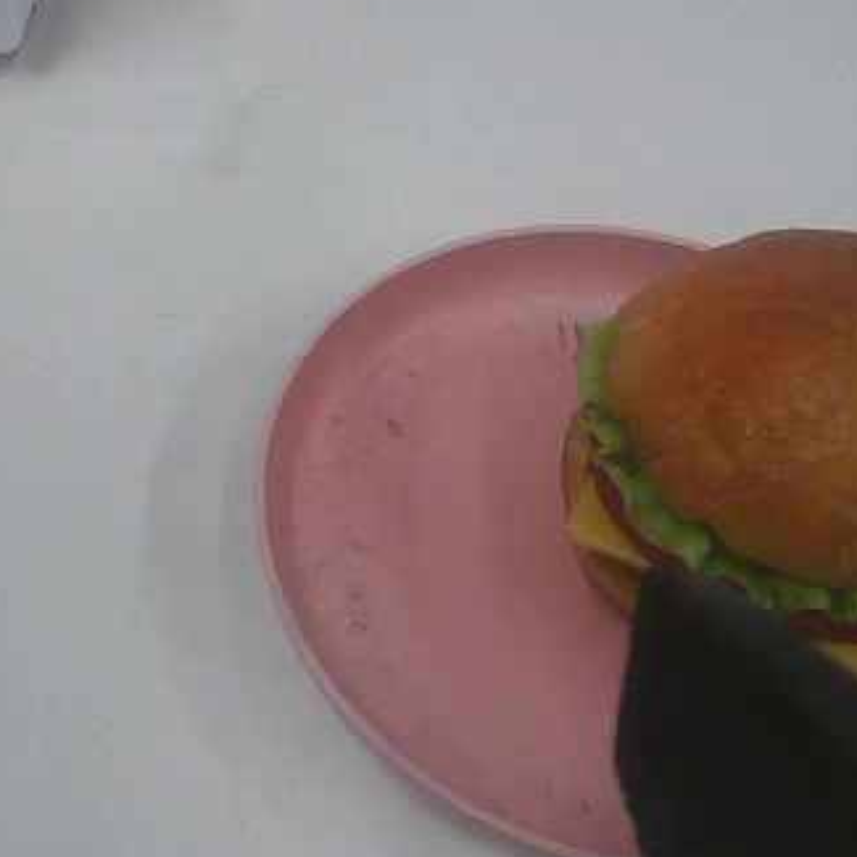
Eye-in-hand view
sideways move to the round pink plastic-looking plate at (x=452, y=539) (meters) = right by 0.068
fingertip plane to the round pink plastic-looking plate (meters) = 0.240
